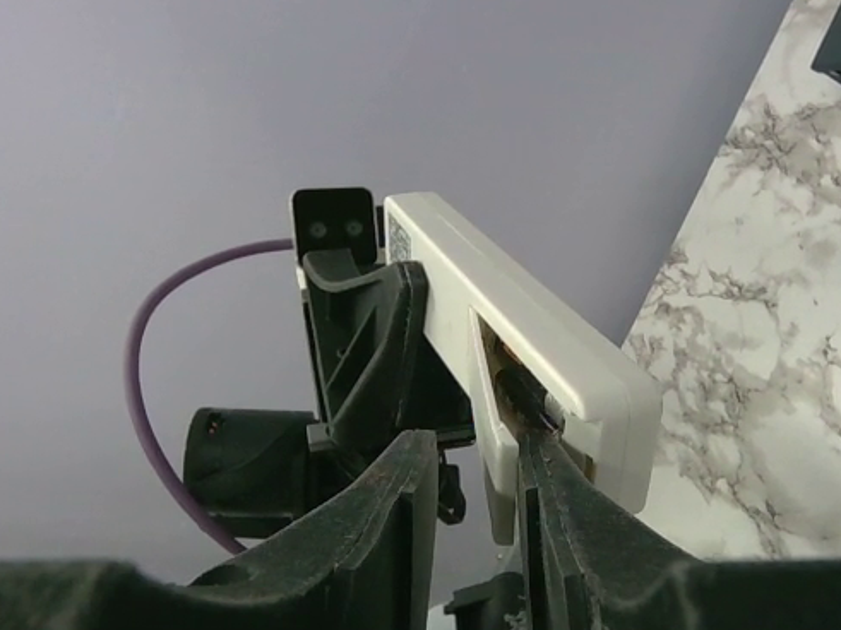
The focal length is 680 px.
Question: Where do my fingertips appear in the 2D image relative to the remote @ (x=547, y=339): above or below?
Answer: below

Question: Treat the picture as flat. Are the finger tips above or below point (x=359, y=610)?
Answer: above

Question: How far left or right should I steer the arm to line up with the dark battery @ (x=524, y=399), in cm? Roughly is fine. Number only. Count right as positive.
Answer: 1

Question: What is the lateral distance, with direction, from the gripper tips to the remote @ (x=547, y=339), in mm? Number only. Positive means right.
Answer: 15

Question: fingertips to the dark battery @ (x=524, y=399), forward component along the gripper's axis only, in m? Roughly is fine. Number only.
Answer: 0.01

